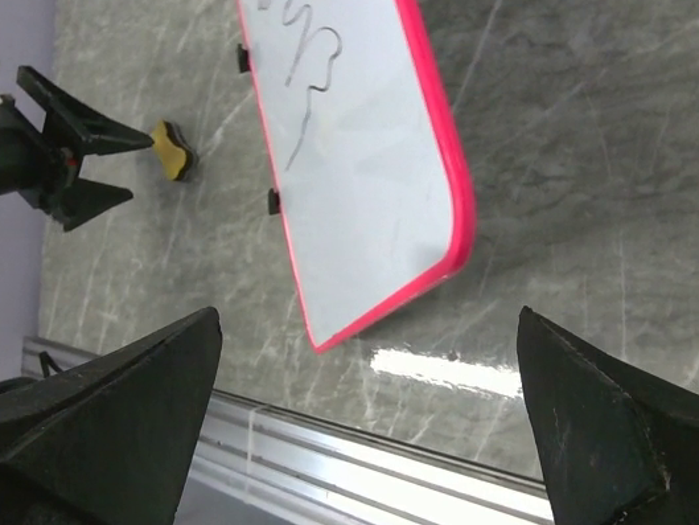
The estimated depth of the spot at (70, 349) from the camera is 73.5 cm.
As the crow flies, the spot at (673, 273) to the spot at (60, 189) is 50.3 cm.
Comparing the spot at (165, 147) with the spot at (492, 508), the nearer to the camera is the spot at (492, 508).
